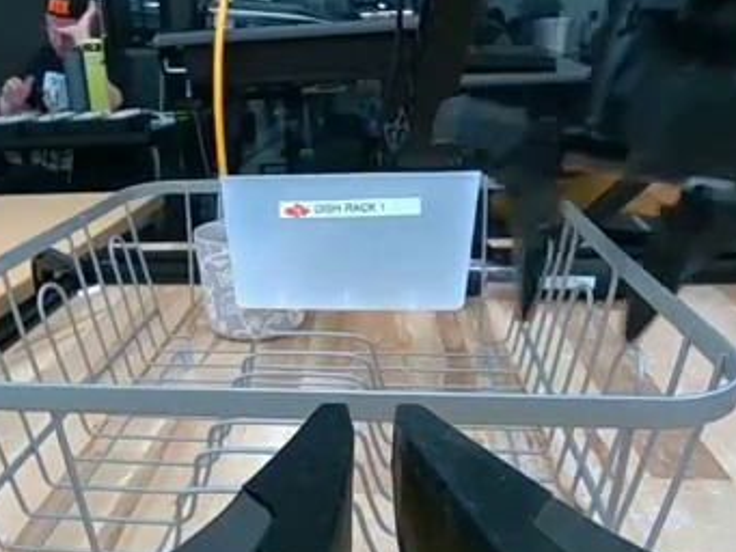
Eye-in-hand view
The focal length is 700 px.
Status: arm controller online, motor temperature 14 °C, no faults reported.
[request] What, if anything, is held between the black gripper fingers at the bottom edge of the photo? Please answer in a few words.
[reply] Nothing visible.
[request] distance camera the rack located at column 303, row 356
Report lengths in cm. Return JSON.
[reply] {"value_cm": 58.4}
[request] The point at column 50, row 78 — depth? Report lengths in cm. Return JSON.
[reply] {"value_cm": 226.2}
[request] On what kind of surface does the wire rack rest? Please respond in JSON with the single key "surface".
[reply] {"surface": "wooden tabletop"}
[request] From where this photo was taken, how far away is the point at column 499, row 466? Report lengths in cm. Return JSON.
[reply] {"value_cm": 8.2}
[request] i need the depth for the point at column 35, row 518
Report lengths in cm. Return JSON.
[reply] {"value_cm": 36.7}
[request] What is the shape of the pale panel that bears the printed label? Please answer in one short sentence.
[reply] The panel is roughly rectangular, with sides that taper slightly towards the bottom.
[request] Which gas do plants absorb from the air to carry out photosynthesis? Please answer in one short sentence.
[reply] Plants absorb carbon dioxide for photosynthesis.
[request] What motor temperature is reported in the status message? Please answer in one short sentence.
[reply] The reported motor temperature is 14 °C.
